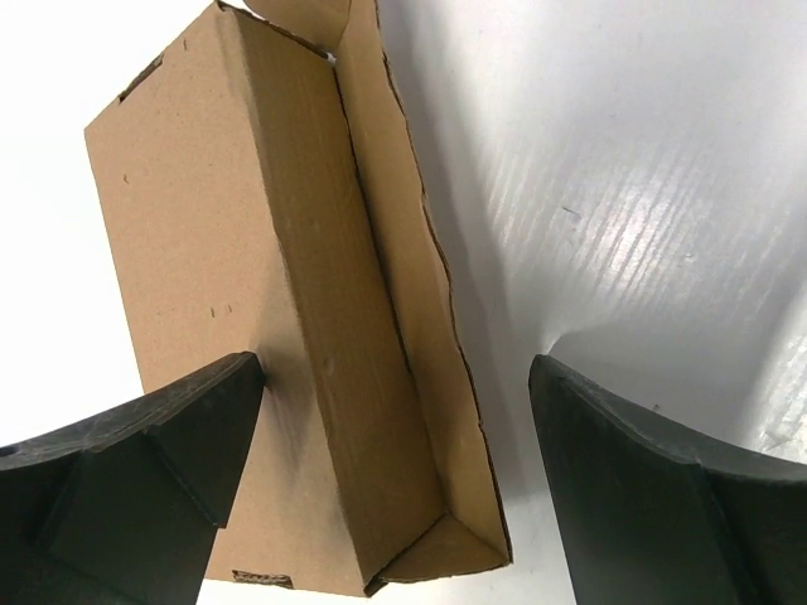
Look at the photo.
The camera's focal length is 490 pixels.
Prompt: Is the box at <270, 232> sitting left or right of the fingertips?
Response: Left

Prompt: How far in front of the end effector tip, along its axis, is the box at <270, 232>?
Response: 2.3 centimeters

